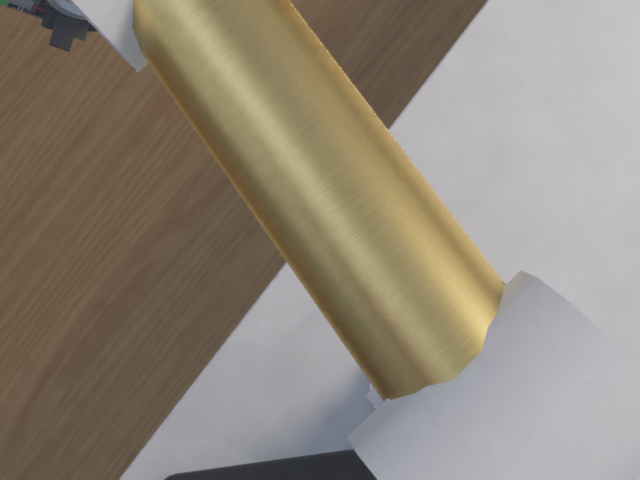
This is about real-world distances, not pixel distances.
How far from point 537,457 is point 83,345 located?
4.580ft

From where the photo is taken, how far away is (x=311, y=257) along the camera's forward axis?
1.616ft

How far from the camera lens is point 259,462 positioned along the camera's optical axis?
1.066 meters

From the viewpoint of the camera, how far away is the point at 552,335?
44.6 cm

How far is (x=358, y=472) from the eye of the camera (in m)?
1.061

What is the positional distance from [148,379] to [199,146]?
0.381m

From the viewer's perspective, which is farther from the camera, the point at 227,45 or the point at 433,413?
the point at 227,45

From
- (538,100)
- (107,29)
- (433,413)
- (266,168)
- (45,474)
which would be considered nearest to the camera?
(433,413)

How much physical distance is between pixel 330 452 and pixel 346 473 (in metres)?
0.025

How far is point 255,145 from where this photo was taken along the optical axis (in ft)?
1.649

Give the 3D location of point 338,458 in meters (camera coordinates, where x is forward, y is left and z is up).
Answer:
(1.062, -0.018, -0.212)

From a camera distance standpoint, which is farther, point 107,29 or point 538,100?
point 538,100

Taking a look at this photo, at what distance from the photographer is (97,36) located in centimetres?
177.1

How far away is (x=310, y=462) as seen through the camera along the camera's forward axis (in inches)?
41.79

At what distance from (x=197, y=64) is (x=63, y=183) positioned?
1.294m

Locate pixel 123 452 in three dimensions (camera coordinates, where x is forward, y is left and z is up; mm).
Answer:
(1744, 312, -338)

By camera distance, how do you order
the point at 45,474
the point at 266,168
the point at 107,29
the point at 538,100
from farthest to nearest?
the point at 45,474
the point at 538,100
the point at 107,29
the point at 266,168

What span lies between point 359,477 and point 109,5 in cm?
64.5

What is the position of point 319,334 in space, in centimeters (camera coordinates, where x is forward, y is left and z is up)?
(107.7, 0.0, -9.3)

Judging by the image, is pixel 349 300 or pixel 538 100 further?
pixel 538 100

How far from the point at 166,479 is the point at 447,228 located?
653 mm

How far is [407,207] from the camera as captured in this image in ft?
1.591

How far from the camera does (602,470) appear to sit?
0.444m
